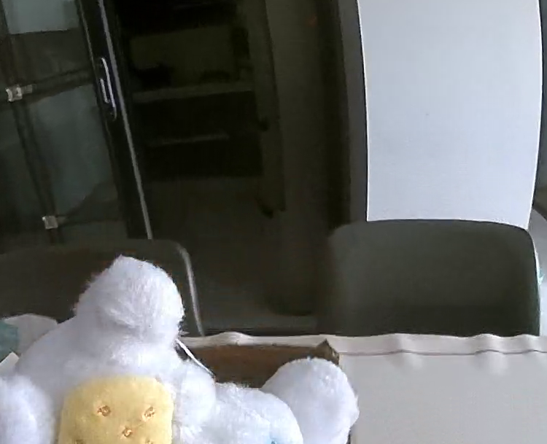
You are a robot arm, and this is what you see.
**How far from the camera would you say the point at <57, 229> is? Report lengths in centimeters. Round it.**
Roughly 155 centimeters.

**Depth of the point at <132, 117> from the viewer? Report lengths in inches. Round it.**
Roughly 57 inches.

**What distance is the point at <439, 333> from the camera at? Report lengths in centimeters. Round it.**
Roughly 62 centimeters.

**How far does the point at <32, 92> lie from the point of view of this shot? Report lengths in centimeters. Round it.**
Roughly 135 centimeters.

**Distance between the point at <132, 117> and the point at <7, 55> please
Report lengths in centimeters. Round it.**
Roughly 50 centimeters.

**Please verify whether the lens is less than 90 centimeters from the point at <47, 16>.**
No.

